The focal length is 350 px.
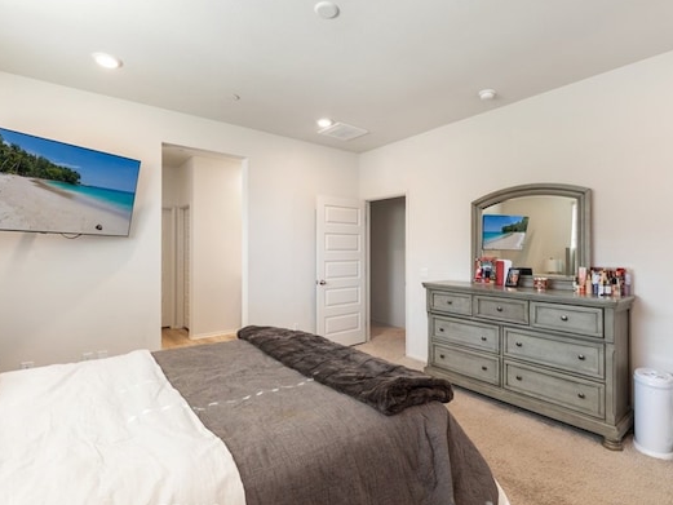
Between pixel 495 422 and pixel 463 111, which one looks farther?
pixel 463 111

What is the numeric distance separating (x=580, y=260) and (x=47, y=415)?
11.1 ft

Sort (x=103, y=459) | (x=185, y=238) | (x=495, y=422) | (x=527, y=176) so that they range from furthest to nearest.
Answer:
1. (x=185, y=238)
2. (x=527, y=176)
3. (x=495, y=422)
4. (x=103, y=459)

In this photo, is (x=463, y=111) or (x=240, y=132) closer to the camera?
(x=463, y=111)

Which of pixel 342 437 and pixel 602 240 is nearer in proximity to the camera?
pixel 342 437

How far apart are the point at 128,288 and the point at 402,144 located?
11.3ft

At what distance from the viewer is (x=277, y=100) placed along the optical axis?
11.1ft

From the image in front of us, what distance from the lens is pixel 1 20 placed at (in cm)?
235

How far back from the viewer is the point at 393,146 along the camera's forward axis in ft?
15.1

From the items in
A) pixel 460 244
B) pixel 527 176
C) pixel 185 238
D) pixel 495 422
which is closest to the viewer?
pixel 495 422

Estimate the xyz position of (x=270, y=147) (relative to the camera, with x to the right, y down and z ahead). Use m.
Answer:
(-0.78, -1.28, 4.36)

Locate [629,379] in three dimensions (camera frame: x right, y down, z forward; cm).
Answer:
(221, 95, 249)

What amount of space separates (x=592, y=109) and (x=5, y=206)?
443 cm

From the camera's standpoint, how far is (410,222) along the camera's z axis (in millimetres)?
4355

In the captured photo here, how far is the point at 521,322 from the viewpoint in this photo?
271 cm

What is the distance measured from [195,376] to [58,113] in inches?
112

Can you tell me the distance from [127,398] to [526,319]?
103 inches

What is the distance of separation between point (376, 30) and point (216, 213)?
392 centimetres

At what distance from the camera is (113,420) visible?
53.0 inches

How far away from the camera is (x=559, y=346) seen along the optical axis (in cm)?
250

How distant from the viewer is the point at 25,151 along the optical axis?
2.63 m

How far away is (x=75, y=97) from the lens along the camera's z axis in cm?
329

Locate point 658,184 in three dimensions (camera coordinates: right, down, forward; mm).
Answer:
(2350, -499, 2371)
